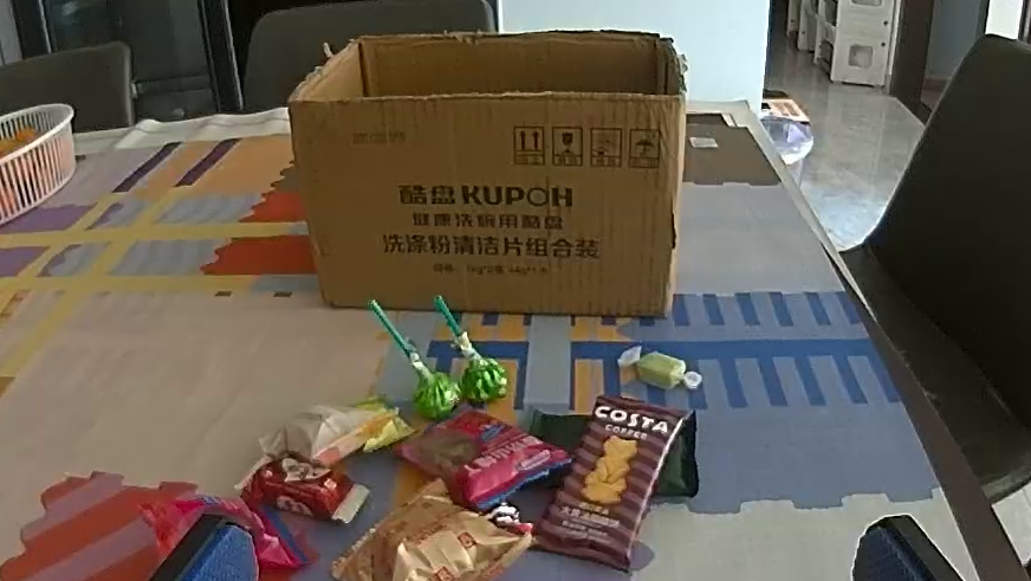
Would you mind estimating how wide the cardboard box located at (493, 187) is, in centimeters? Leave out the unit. 23.2
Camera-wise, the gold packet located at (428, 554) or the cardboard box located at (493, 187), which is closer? gold packet
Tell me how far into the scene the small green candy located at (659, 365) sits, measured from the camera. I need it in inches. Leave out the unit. 16.2
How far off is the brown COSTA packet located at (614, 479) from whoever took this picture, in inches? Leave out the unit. 12.9
